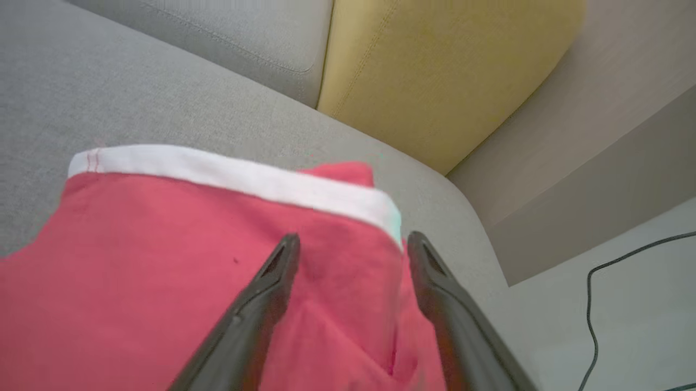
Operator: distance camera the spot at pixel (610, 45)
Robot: Approx. 36cm
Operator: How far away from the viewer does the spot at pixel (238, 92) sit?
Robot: Approx. 31cm
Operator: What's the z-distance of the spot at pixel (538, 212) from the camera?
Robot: Approx. 41cm
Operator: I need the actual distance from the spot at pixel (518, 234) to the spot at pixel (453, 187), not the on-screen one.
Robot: Approx. 14cm
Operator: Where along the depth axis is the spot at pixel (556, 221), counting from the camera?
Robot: Approx. 42cm
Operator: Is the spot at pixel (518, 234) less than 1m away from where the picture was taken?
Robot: Yes
